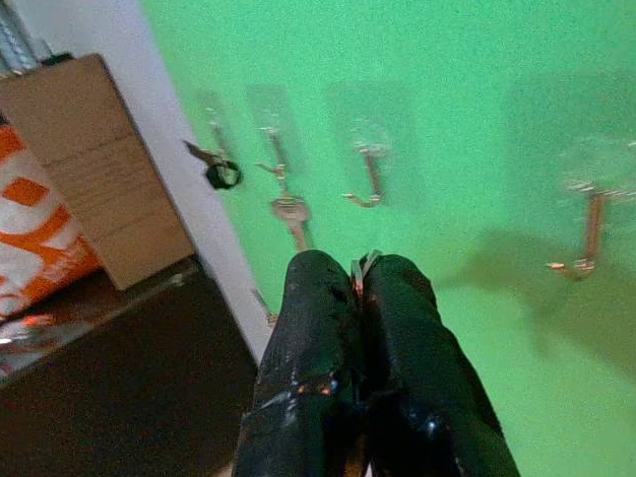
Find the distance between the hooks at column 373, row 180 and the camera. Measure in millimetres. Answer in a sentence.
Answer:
The hooks at column 373, row 180 sits 176 millimetres from the camera.
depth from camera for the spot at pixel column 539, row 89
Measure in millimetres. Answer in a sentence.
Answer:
In this image, the depth of the spot at pixel column 539, row 89 is roughly 98 millimetres.
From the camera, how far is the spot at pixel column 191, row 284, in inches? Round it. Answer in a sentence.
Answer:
In camera coordinates, the spot at pixel column 191, row 284 has a depth of 31 inches.
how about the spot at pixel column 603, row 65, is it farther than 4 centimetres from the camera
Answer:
Yes
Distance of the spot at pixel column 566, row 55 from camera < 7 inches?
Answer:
Yes
